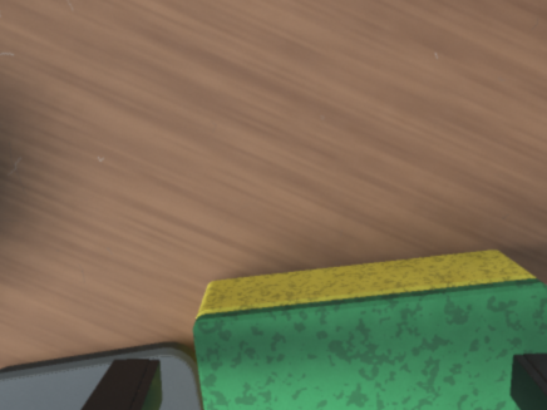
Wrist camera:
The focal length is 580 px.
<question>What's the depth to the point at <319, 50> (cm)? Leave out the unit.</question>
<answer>17.5</answer>
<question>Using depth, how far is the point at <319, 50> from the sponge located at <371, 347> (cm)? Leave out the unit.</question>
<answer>8.7</answer>
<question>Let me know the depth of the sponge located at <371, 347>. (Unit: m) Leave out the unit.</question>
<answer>0.155</answer>
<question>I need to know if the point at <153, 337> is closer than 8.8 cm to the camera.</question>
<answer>no</answer>
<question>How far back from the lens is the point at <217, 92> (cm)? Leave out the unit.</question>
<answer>17.8</answer>
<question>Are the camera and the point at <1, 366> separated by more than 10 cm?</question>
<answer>yes</answer>
